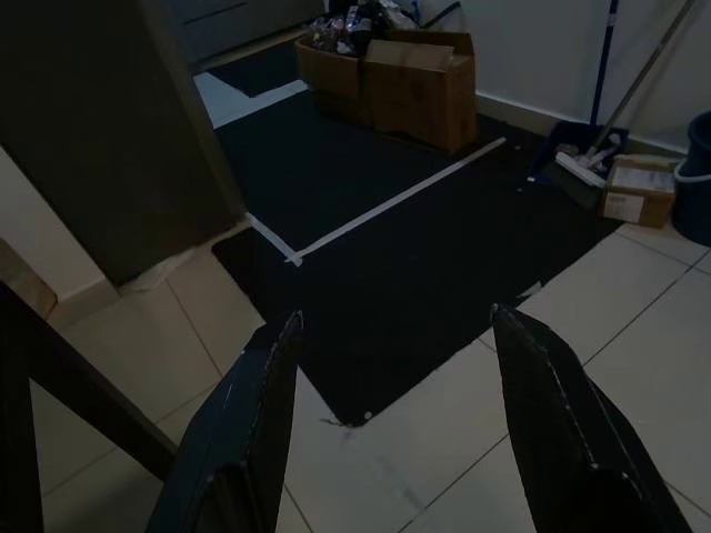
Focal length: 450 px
<question>Quick one: depth of pixel column 557, row 168 in cm? Return JSON.</question>
<answer>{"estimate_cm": 140.0}</answer>
<question>Which one's further back, pixel column 162, row 462 or pixel column 479, row 340? Return JSON.</question>
<answer>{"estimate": "pixel column 479, row 340"}</answer>
<question>For this image, determine the depth of pixel column 13, row 152. Give it in cm. Return JSON.</question>
<answer>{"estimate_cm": 105.9}</answer>
<question>am i right that pixel column 381, row 381 is further from camera than pixel column 609, row 235
Return JSON.</question>
<answer>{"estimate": false}</answer>
<question>How far away does pixel column 630, row 223 sit from the point where this was shot in cm? Return JSON.</question>
<answer>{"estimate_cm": 123.2}</answer>
